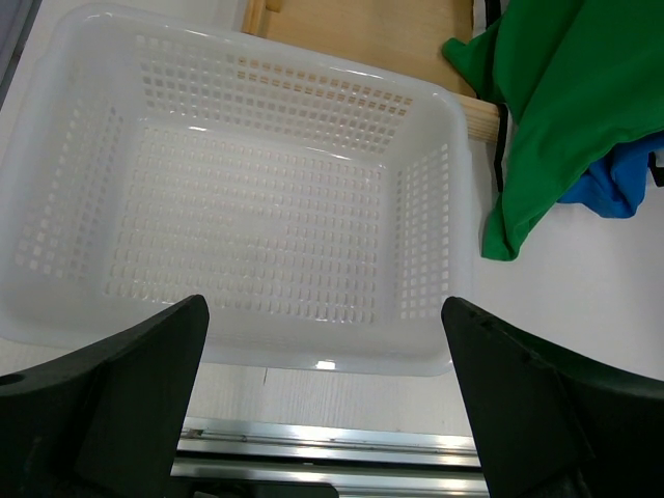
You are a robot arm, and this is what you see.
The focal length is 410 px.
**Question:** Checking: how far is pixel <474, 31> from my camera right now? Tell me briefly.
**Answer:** Maybe 537 millimeters.

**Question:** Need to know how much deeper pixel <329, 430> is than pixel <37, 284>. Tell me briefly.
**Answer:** Around 103 millimeters, I think.

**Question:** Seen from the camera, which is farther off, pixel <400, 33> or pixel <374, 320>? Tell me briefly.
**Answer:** Pixel <400, 33> is the farther one.

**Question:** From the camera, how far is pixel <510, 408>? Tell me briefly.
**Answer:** Approximately 96 millimeters.

